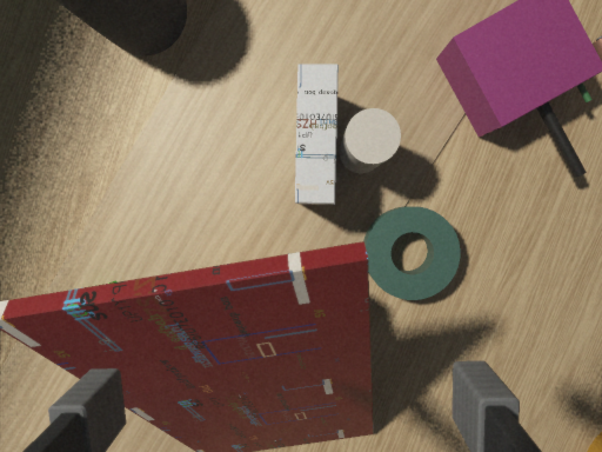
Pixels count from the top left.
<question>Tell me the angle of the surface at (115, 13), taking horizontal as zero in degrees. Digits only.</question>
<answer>89</answer>
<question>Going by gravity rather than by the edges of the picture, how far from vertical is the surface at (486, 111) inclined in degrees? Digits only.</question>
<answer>1</answer>
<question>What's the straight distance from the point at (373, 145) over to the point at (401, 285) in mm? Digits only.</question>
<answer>112</answer>
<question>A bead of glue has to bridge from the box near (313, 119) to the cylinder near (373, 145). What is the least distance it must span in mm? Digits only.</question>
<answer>5</answer>
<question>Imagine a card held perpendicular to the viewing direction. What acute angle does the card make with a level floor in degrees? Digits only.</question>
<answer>3</answer>
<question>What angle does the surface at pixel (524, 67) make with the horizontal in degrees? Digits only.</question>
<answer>0</answer>
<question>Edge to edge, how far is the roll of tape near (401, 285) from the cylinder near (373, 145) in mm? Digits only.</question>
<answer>34</answer>
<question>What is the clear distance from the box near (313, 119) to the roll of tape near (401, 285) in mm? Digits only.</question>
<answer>35</answer>
